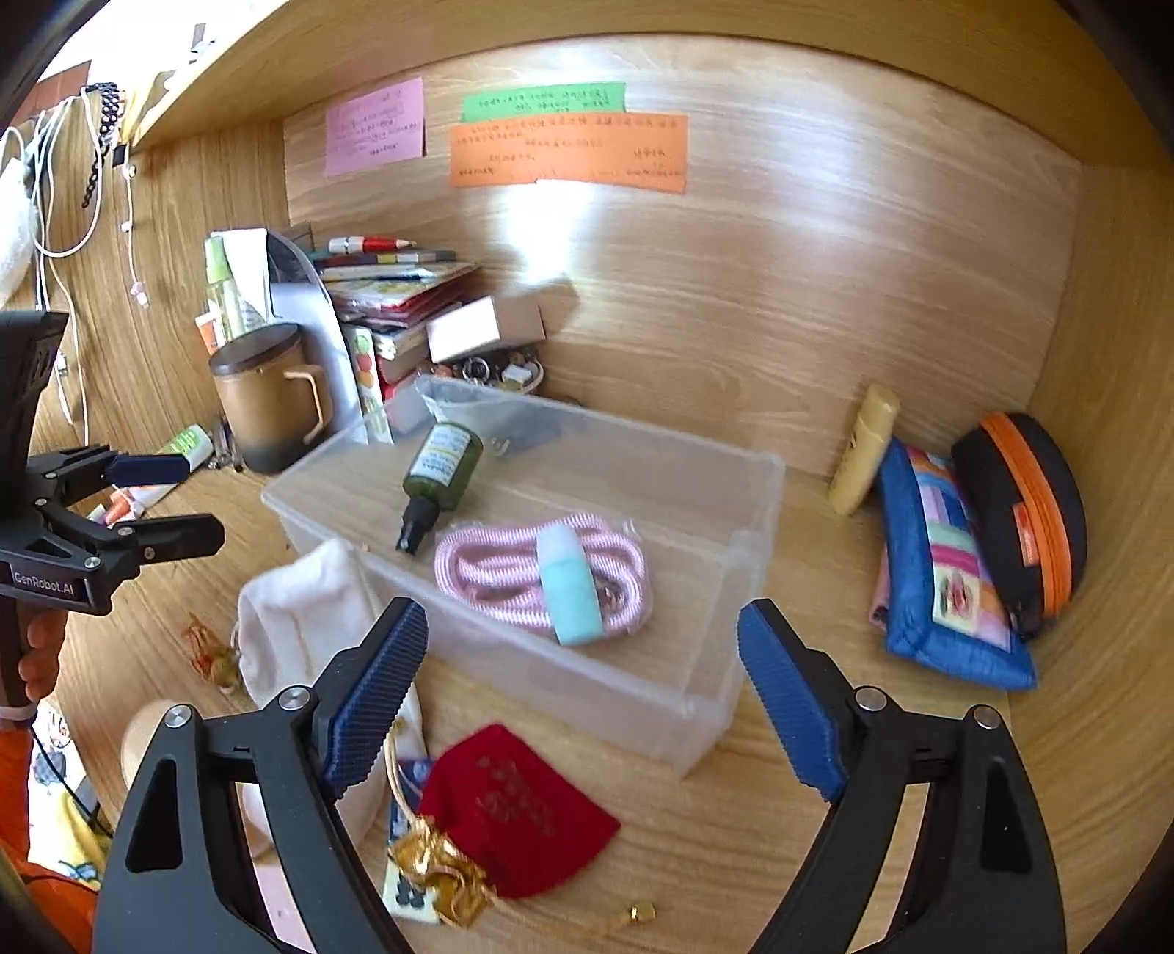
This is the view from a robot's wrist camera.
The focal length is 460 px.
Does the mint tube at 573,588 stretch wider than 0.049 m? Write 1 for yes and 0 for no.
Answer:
0
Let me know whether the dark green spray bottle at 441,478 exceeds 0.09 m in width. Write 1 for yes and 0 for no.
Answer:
0
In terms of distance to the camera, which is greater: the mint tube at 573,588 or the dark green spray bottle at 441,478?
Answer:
For the mint tube at 573,588 versus the dark green spray bottle at 441,478, the deeper object is the dark green spray bottle.
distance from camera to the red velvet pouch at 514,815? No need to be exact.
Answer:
Measured from the camera, the red velvet pouch at 514,815 is 0.14 m away.
